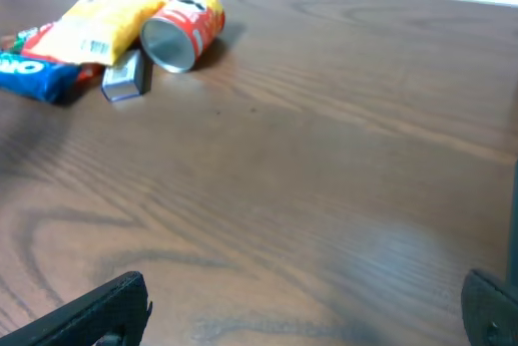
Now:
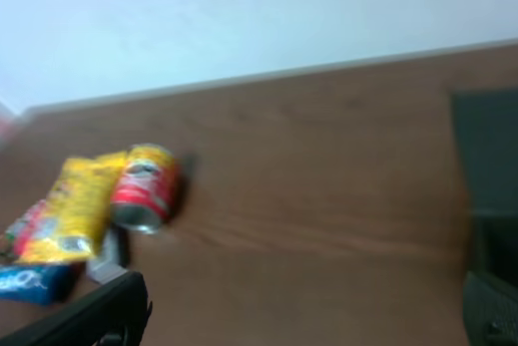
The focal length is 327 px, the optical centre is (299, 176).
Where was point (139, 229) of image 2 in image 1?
[166, 67]
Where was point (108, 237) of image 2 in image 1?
[134, 58]
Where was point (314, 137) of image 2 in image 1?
[373, 39]
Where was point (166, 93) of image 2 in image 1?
out of view
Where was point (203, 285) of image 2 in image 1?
[225, 125]
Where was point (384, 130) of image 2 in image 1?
[448, 50]
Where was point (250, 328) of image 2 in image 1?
[268, 168]
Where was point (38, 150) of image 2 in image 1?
out of view
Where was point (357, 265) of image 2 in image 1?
[397, 143]
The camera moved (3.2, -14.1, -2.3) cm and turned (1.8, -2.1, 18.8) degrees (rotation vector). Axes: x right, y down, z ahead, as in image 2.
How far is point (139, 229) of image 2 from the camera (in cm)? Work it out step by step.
In image 1: (166, 67)
Lens distortion: small
Corrected for the turn = (166, 67) rotated by (-1.8, 2.1, -18.8) degrees = (155, 125)
Disparity in y = 125 - 229 = -104 px
Pixels from centre = 125 - 176 = -51 px
Depth = (focal length * move down - pixels from centre * move ahead) / disparity = (327 * (-14.1) - (-51) * (-2.3)) / (-104) = (-4610.7 - 117.3) / (-104) = -4728 / (-104) = 45.5 cm
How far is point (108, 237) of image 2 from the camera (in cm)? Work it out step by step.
In image 1: (134, 58)
Lens distortion: small
Corrected for the turn = (134, 58) rotated by (-1.8, 2.1, -18.8) degrees = (123, 127)
Disparity in y = 127 - 237 = -110 px
Pixels from centre = 127 - 176 = -49 px
Depth = (focal length * move down - pixels from centre * move ahead) / disparity = (327 * (-14.1) - (-49) * (-2.3)) / (-110) = (-4610.7 - 112.7) / (-110) = -4723.4 / (-110) = 42.9 cm
